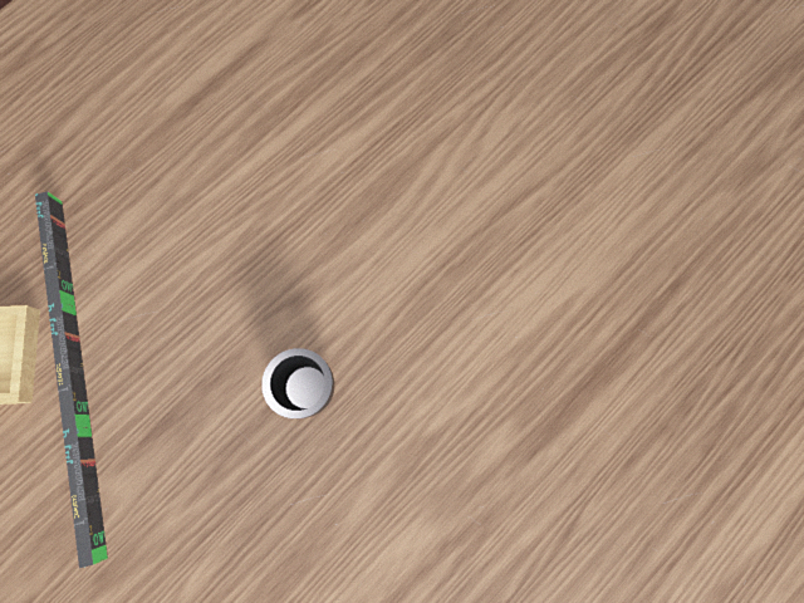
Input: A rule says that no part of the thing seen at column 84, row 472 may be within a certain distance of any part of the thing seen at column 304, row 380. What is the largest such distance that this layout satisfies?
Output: roughly 13.3 centimeters
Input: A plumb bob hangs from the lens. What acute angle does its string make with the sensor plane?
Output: roughly 78°
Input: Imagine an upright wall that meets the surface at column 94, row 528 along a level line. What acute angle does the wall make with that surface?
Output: roughly 1°
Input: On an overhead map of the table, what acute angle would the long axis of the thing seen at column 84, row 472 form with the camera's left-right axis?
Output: roughly 76°
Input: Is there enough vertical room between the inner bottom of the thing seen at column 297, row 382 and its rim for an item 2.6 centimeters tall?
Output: yes
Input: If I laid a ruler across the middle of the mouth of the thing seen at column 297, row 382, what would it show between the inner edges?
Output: roughly 3.6 centimeters
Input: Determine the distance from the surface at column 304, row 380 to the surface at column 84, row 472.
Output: roughly 15.8 centimeters
